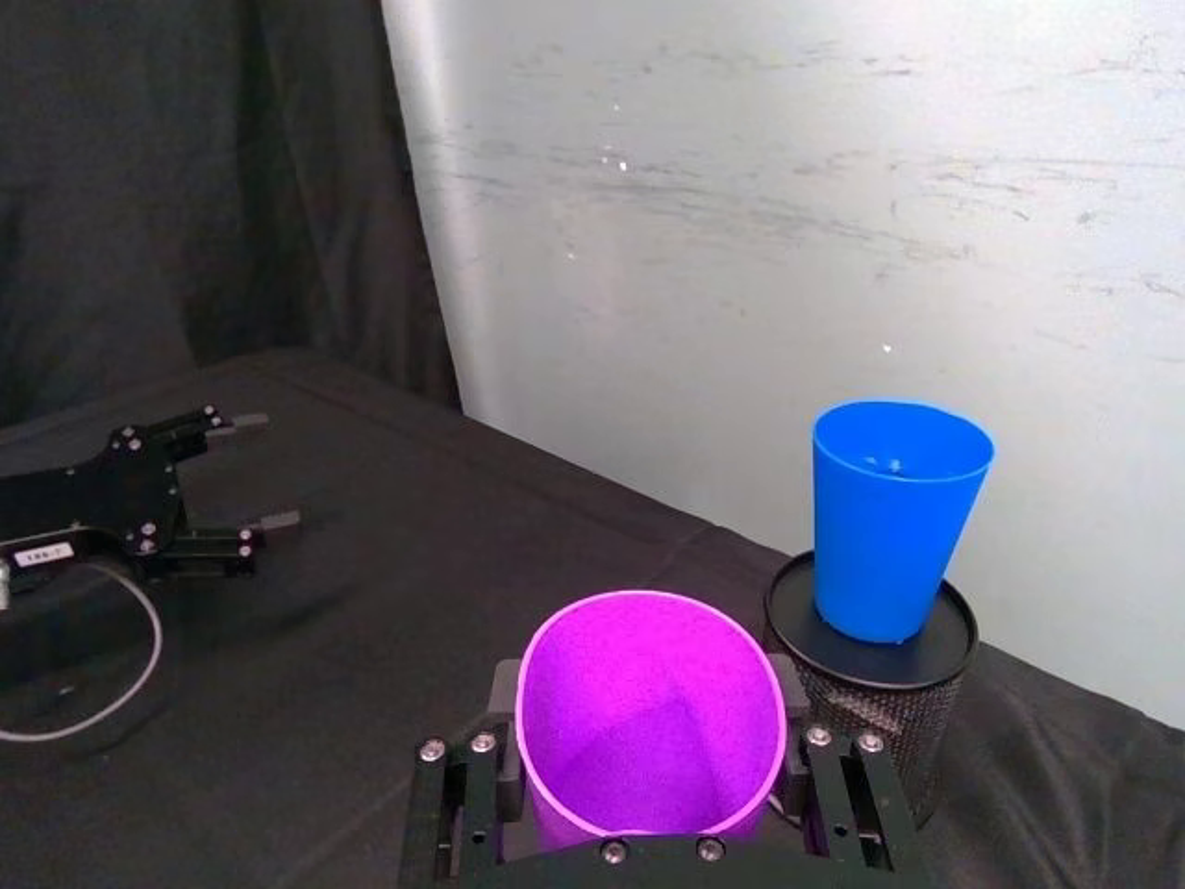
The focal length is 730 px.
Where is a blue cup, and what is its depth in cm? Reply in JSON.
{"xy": [908, 452], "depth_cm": 29.6}
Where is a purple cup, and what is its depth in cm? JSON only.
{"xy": [648, 712], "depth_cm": 16.8}
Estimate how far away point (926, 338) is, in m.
0.663
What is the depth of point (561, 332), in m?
0.981
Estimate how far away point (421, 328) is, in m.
0.991
